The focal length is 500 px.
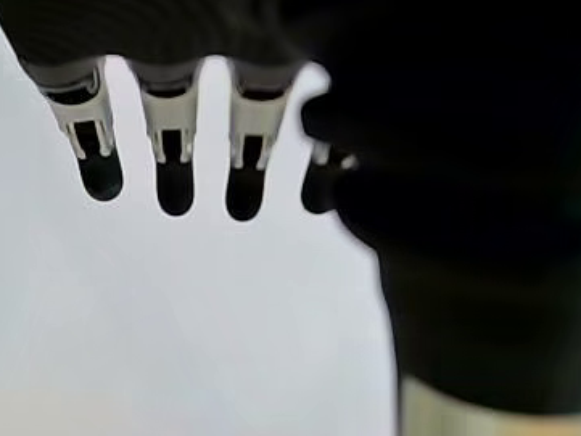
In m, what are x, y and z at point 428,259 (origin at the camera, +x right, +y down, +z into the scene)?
(0.015, 0.005, 0.055)

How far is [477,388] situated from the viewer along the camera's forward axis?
0.208 ft

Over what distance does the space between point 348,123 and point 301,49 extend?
0.01m

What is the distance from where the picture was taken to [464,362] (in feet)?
0.20

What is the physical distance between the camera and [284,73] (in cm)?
9.1

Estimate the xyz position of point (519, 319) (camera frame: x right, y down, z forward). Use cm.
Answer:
(2.5, 1.1, 5.6)

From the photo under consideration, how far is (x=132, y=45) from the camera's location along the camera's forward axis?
0.07 metres

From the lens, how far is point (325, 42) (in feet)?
0.19

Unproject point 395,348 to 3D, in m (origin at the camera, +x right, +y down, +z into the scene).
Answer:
(0.014, 0.017, 0.066)

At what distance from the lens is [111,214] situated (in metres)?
0.26

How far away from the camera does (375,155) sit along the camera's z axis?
0.06 m

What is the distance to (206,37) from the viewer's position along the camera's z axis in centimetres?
7.1

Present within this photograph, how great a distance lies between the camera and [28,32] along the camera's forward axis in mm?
64
